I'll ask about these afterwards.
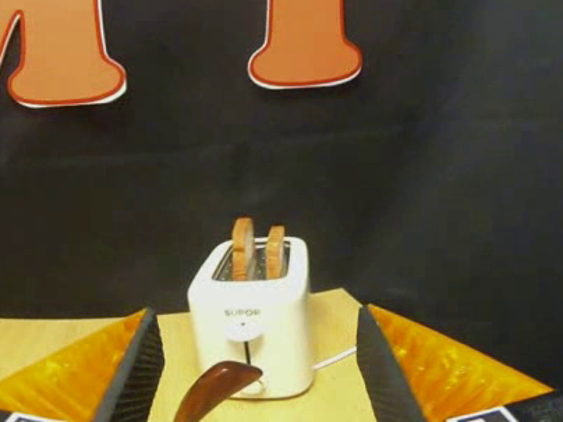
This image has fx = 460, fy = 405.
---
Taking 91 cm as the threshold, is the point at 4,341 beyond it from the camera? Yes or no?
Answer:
No.
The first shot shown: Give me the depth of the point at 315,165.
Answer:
63.8 cm.
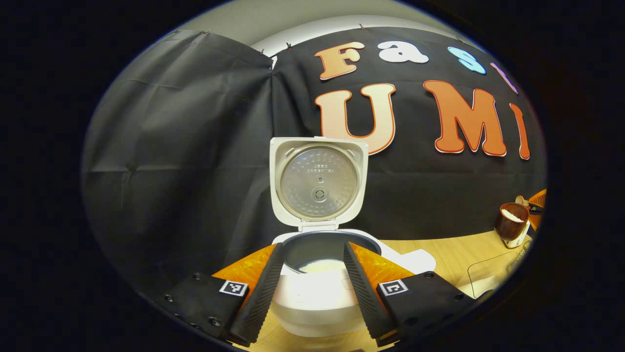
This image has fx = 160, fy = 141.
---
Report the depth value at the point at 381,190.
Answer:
50.8 cm.
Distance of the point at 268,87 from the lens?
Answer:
76.2 cm.
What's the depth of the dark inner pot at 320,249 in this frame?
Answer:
37.9 cm.
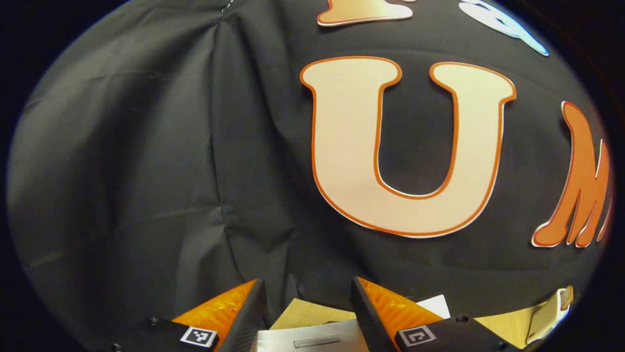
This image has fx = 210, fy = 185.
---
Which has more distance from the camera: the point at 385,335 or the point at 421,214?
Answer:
The point at 421,214.
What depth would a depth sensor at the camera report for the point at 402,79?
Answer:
23.4 cm.
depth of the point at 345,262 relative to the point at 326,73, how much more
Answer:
8.8 cm.
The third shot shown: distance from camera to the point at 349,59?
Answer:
26.7 cm.
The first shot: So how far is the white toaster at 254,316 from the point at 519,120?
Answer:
47.9 cm.
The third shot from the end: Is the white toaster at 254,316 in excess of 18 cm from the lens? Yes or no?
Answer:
Yes.
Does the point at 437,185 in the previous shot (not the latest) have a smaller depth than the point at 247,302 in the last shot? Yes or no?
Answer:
No.
